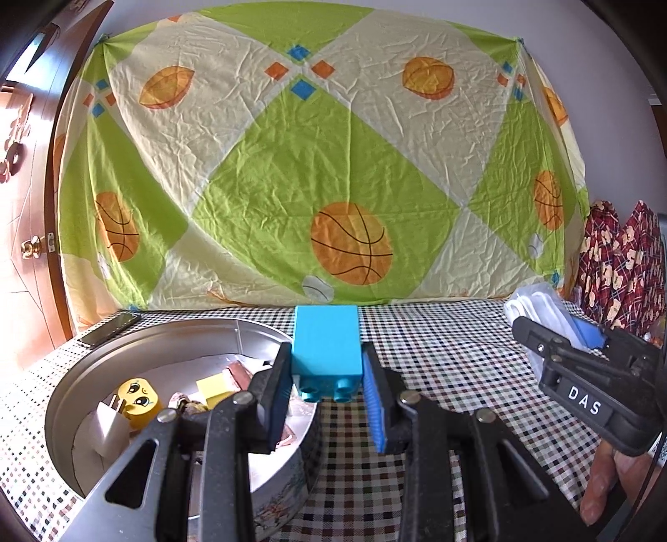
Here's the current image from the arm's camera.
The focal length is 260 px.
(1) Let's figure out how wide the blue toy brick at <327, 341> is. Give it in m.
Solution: Maybe 0.030 meters.
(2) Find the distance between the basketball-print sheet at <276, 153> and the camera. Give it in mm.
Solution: About 403 millimeters from the camera.
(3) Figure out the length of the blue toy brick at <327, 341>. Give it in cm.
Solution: close to 4.3 centimeters
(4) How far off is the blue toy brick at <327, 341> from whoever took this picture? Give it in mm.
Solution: About 111 millimeters.
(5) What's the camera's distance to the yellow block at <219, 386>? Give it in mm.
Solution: The depth is 175 millimeters.
